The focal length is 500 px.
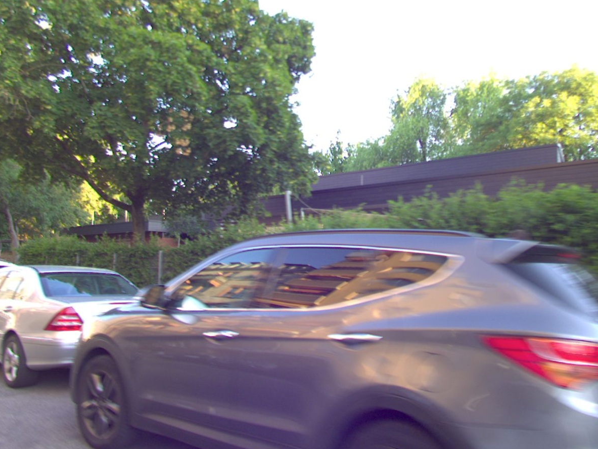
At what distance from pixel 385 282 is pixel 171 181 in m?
13.7

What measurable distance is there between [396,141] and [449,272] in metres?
46.1

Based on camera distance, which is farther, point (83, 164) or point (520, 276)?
point (83, 164)

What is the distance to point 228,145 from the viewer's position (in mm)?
11305

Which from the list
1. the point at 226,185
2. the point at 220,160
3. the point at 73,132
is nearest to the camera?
the point at 220,160

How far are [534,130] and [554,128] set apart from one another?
2611mm

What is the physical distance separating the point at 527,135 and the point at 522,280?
32.7 metres

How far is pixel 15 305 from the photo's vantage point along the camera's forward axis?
6140 millimetres

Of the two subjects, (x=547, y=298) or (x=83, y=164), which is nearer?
(x=547, y=298)

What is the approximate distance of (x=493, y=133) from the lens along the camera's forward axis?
3395cm

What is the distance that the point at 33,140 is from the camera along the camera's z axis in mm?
15121

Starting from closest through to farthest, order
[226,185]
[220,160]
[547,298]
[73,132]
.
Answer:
[547,298] < [220,160] < [226,185] < [73,132]

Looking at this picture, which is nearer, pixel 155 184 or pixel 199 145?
pixel 199 145

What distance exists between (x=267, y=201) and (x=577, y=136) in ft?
74.8

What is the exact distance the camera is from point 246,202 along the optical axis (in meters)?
15.1

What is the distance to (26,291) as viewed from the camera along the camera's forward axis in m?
6.20

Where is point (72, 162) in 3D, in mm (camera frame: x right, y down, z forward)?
(-7612, -2016, 17344)

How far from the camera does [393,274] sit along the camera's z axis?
107 inches

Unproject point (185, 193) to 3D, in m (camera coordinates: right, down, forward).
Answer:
(-3.69, -0.99, 16.71)

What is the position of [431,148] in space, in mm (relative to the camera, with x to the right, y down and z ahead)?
(12078, -6759, 45686)

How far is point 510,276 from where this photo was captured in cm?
227

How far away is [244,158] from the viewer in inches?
568

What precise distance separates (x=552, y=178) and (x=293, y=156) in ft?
21.7
